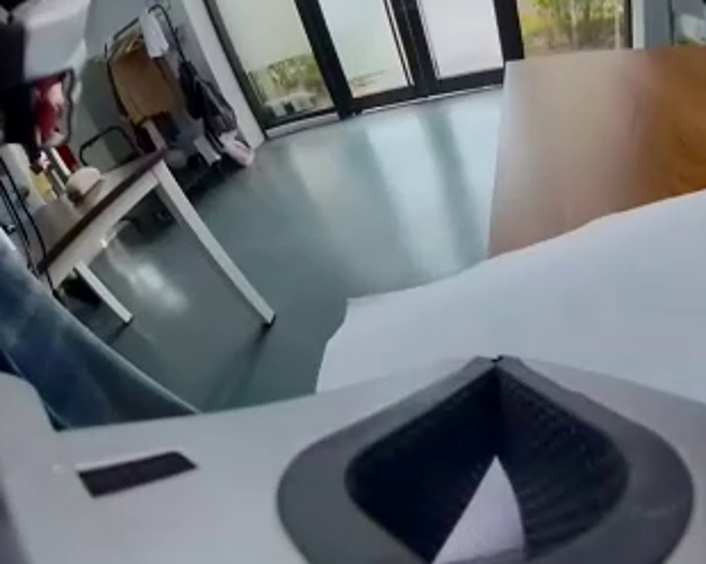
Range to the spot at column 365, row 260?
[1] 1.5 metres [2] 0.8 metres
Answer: [1] 1.5 metres
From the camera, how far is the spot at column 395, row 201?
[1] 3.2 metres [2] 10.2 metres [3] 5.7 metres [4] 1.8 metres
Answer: [4] 1.8 metres
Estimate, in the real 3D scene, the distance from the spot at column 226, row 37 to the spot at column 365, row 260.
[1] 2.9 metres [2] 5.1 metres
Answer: [1] 2.9 metres
